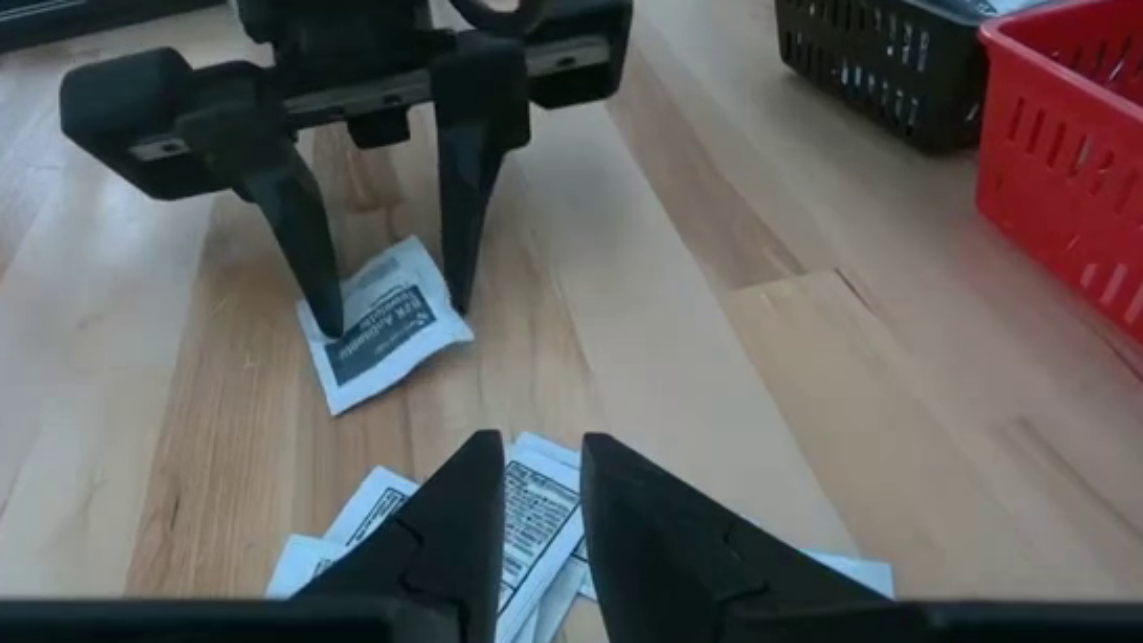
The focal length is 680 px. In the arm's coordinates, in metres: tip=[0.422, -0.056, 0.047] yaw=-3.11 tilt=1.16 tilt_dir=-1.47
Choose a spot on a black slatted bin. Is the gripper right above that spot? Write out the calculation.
Black slatted bin: pixel (884, 47)
Where the gripper would land: (565, 608)
Gap right in the image ≈ 0.126 m
Gap up in the image ≈ 0.169 m
Image right, in the arm's axes = (cos(yaw), sin(yaw)) = (cos(-3.11), sin(-3.11)) = (-1.000, -0.032)
Image up, in the arm's axes = (-sin(yaw), cos(yaw)) = (0.032, -1.000)
Move = gap right × image right + gap up × image up = 0.126 × (-1.000, -0.032) + 0.169 × (0.032, -1.000) = (-0.121, -0.173) m
Target = tip + move = (0.422, -0.056) + (-0.121, -0.173) = (0.301, -0.229) m
Length of the move = √((-0.121)² + (-0.173)²) = 0.211 m
Lined up (within 0.02 m)? 0.211 ≥ 0.02, so no
